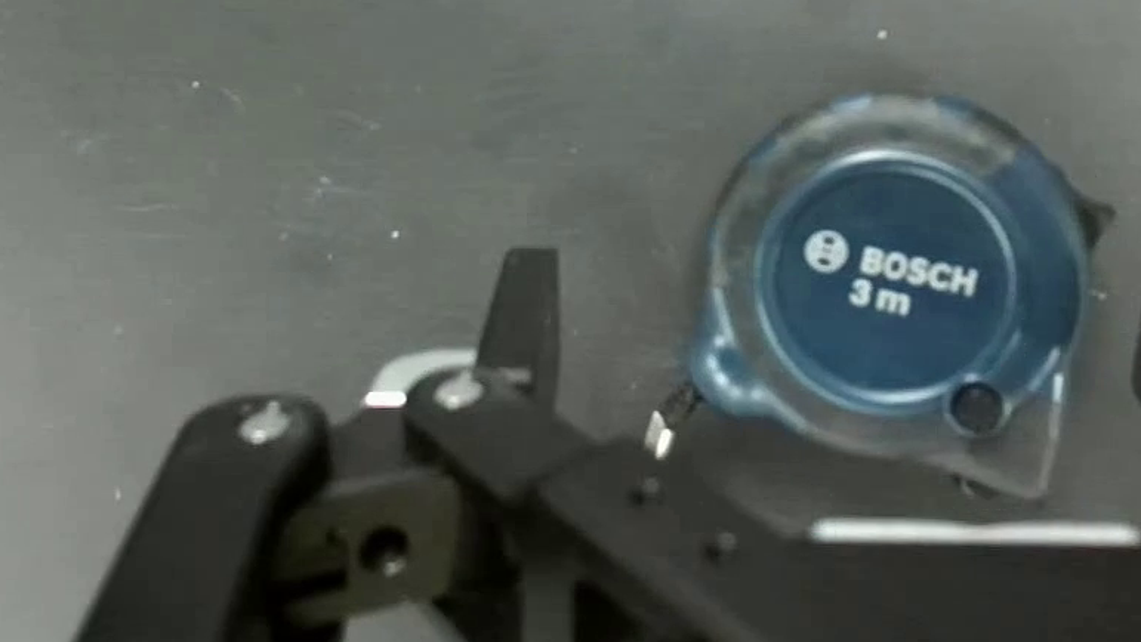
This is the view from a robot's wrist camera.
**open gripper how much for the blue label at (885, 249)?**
Approx. 39 millimetres.

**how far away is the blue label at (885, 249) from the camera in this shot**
Approx. 171 millimetres.

